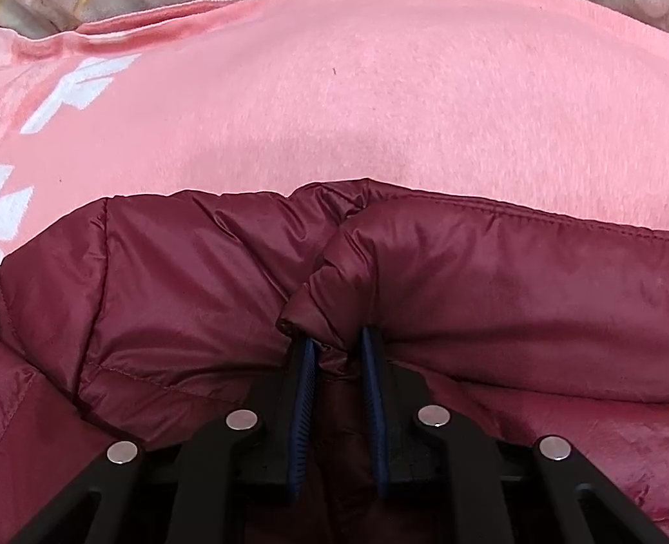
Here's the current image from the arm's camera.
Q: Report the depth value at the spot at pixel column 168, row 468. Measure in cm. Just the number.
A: 6.9
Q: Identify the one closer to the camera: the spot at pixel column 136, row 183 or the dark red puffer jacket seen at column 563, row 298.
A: dark red puffer jacket seen at column 563, row 298
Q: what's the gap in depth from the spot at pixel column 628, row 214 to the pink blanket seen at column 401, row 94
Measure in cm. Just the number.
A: 4.0
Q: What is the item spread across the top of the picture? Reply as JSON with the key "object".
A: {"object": "pink cloth"}
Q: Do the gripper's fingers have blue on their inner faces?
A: Yes, the inner faces of the fingers are blue.
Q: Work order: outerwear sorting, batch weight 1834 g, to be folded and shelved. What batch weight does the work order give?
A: 1834 g
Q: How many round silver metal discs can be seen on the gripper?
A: There are four round silver discs on the gripper.
